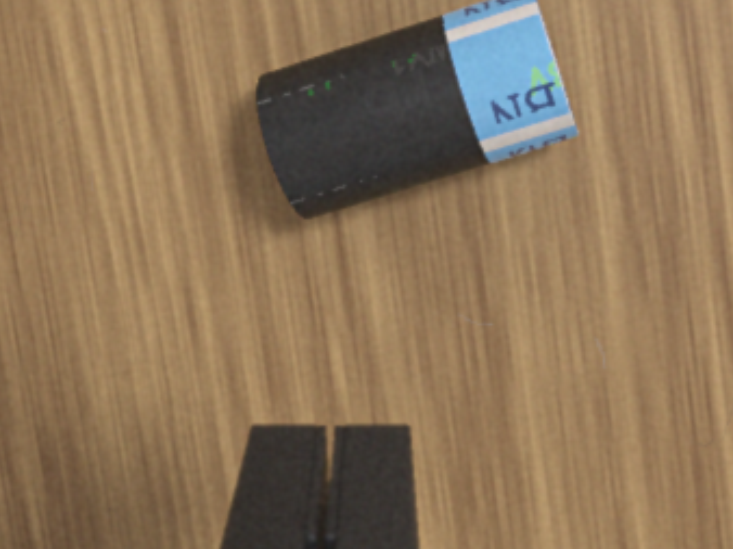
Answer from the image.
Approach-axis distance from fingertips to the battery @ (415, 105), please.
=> 10.0 centimeters.
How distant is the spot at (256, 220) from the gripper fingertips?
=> 13.2 centimeters.
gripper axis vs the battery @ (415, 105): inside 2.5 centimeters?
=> Yep.
